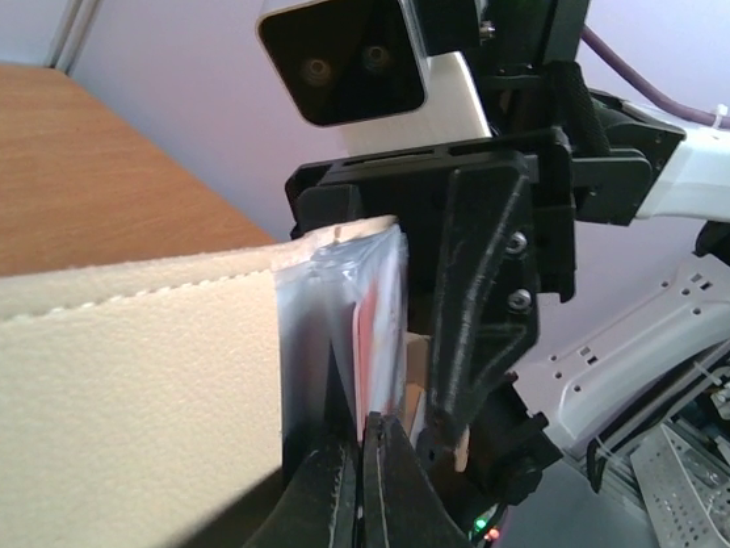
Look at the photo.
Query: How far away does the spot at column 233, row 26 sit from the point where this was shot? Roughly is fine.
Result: 0.70 m.
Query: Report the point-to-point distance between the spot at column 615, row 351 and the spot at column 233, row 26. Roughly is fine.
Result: 0.63 m.
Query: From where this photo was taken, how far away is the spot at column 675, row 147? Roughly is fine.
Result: 0.26 m.
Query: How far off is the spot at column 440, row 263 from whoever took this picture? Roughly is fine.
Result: 0.14 m.
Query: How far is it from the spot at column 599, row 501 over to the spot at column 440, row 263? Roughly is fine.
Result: 0.73 m.
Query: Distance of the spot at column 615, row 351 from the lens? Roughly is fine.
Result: 0.42 m.
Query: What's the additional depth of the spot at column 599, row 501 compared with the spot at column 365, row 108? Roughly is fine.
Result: 0.56 m.
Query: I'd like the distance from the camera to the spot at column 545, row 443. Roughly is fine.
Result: 0.42 m.
